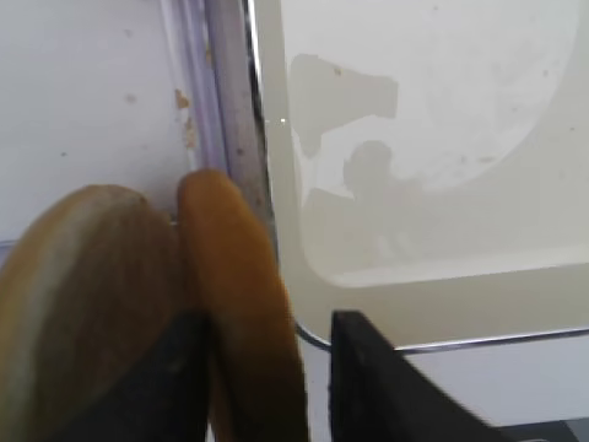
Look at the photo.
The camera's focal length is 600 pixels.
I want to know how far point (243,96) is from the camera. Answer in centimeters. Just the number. 17.7
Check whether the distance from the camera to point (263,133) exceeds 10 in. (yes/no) no
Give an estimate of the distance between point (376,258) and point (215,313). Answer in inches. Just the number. 4.0
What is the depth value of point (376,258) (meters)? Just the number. 0.202
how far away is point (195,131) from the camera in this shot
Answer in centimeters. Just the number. 18.0
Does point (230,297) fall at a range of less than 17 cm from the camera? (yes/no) yes
